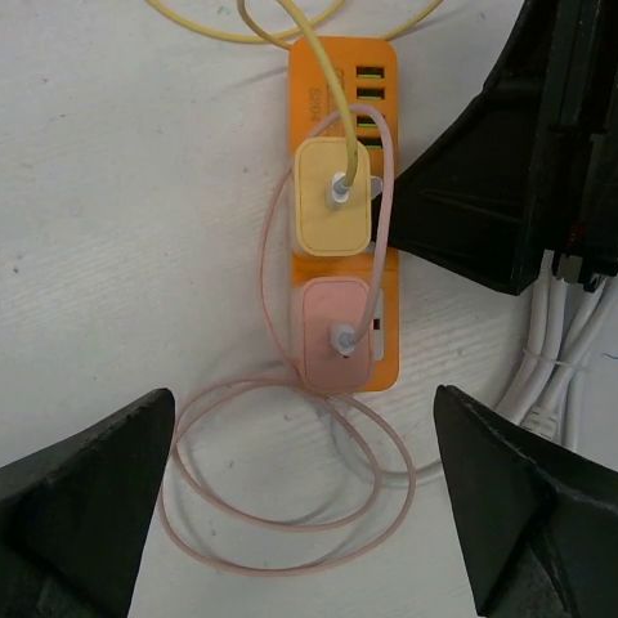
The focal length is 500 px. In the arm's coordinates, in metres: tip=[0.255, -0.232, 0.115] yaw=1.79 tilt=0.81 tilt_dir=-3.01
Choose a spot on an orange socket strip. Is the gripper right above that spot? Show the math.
Orange socket strip: at (366, 63)
Spot straight below the gripper: (300, 378)
Error right in the image ≈ 0.029 m
Error up in the image ≈ 0.132 m
Image right, in the arm's axes = (cos(yaw), sin(yaw)) = (cos(1.79), sin(1.79)) = (-0.217, 0.976)
Image up, in the arm's axes = (-sin(yaw), cos(yaw)) = (-0.976, -0.217)
Move = error right * image right + error up * image up = 0.029 * (-0.217, 0.976) + 0.132 * (-0.976, -0.217) = (-0.135, 0.000) m
New position = tip + move = (0.255, -0.232) + (-0.135, 0.000) = (0.120, -0.232) m
Length of the move = sqrt((-0.135)^2 + 0.000^2) = 0.135 m
Lined up (within 0.02 m)? 0.135 >= 0.02, so no
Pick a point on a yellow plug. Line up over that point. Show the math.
Yellow plug: at (334, 224)
Spot straight below the gripper: (300, 378)
Error right in the image ≈ 0.011 m
Error up in the image ≈ 0.055 m
Image right, in the arm's axes = (cos(yaw), sin(yaw)) = (cos(1.79), sin(1.79)) = (-0.217, 0.976)
Image up, in the arm's axes = (-sin(yaw), cos(yaw)) = (-0.976, -0.217)
Move = error right * image right + error up * image up = 0.011 * (-0.217, 0.976) + 0.055 * (-0.976, -0.217) = (-0.056, -0.001) m
New position = tip + move = (0.255, -0.232) + (-0.056, -0.001) = (0.199, -0.233) m
Length of the move = sqrt((-0.056)^2 + (-0.001)^2) = 0.056 m
Lined up already (within 0.02 m)? 0.056 >= 0.02, so no
